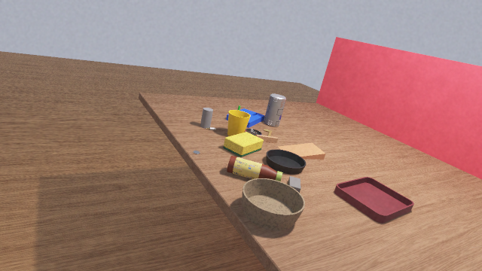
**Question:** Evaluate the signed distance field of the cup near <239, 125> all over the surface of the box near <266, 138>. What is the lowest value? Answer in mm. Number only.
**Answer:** 41

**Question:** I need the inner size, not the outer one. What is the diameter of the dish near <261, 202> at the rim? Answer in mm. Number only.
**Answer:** 127

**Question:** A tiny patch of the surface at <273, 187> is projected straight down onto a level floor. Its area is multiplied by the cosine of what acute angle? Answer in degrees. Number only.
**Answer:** 80

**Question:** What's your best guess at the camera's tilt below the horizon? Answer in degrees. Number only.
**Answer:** 20

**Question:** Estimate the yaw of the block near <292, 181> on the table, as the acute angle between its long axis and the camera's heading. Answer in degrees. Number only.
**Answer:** 5

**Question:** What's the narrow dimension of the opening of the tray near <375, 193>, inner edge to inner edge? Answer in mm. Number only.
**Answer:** 137

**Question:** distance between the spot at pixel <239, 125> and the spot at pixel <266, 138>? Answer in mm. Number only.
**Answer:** 111

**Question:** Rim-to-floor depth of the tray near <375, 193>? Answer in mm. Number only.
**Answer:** 17

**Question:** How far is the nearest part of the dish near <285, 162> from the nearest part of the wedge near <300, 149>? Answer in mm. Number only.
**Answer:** 8

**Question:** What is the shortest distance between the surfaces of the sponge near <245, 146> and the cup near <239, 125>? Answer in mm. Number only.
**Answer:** 20

